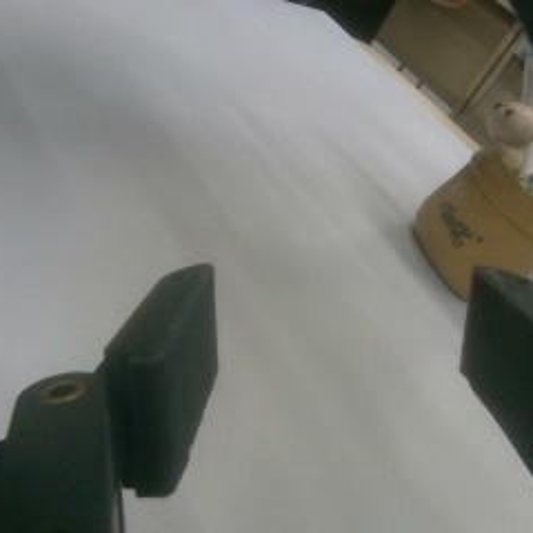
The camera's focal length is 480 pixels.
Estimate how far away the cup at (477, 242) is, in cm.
27.6
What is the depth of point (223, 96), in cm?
34.2
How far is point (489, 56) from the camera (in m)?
1.524
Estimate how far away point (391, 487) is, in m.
0.184
